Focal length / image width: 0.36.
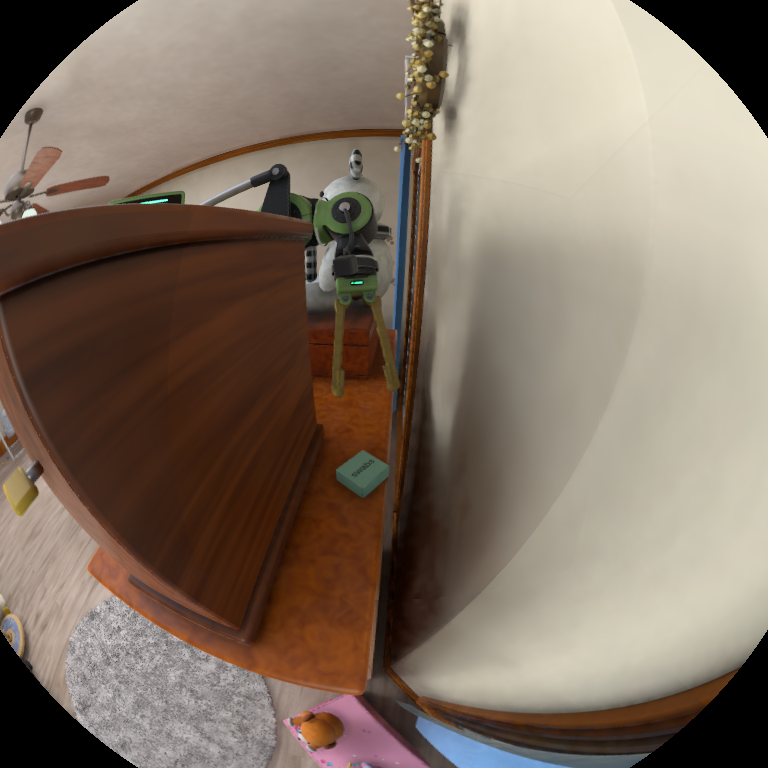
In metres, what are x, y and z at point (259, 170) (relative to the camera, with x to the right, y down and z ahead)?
(-1.371, -2.351, 2.164)

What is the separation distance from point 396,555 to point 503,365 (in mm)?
1503

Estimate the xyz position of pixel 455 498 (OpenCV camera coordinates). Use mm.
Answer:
(80, 128, 281)

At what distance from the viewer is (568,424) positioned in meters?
0.099

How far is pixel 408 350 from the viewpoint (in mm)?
2047

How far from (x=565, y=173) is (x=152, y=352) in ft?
0.683

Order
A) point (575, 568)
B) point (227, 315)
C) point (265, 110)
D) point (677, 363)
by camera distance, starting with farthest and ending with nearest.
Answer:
point (265, 110)
point (227, 315)
point (575, 568)
point (677, 363)

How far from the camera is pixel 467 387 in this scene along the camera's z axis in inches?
10.98

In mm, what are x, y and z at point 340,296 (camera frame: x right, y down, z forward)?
(-62, -125, 377)

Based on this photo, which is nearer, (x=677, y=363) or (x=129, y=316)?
(x=677, y=363)

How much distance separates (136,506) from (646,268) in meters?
0.211

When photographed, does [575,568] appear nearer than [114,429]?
No

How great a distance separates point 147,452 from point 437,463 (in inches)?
15.56

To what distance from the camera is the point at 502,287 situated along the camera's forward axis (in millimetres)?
183

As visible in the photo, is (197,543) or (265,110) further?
(265,110)

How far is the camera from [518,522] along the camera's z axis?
0.426 ft

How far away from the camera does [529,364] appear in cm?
14.1

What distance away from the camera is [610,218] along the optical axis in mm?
63

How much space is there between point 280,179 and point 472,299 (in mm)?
298

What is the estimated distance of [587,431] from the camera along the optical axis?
3.34 inches

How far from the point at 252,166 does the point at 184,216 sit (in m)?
3.398

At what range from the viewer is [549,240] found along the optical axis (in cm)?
11.1

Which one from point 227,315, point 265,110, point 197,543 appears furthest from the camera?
point 265,110
